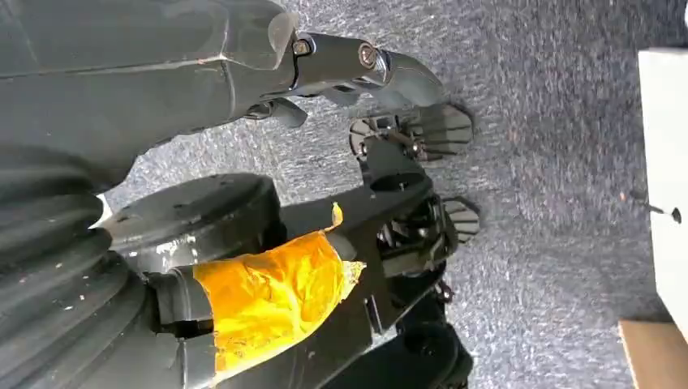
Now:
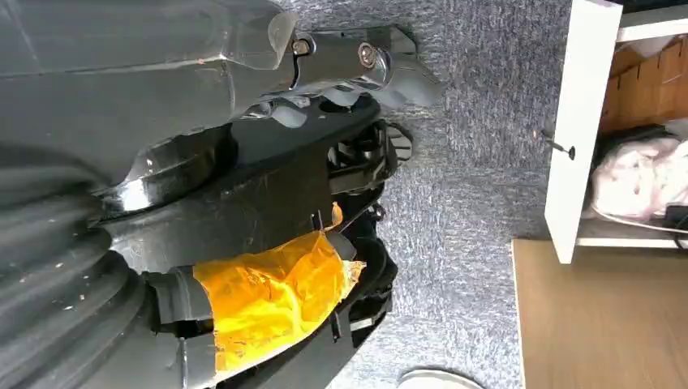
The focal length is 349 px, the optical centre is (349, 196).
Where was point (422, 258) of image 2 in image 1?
[507, 343]
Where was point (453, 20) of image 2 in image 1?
[506, 91]
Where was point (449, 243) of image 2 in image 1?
[538, 326]
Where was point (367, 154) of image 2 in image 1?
[422, 231]
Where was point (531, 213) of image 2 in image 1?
[637, 288]
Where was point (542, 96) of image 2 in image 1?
[623, 154]
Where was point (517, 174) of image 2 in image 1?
[609, 243]
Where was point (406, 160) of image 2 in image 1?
[475, 233]
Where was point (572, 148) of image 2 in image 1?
[675, 210]
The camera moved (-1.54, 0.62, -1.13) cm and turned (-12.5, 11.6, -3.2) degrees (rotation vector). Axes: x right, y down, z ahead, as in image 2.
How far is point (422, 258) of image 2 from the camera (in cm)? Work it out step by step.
In image 1: (507, 343)
Lens distortion: small
Without the rotation = (507, 343) rotated by (12.5, -11.6, 3.2) degrees = (416, 259)
Parallax in x = 416 - 422 = -6 px, too small to triangulate
Estimated depth: about 88.3 cm
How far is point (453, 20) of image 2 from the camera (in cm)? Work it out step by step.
In image 1: (506, 91)
Lens distortion: small
Without the rotation = (506, 91) rotated by (12.5, -11.6, 3.2) degrees = (445, 19)
Parallax in x = 445 - 453 = -8 px, too small to triangulate
Estimated depth: about 57.9 cm
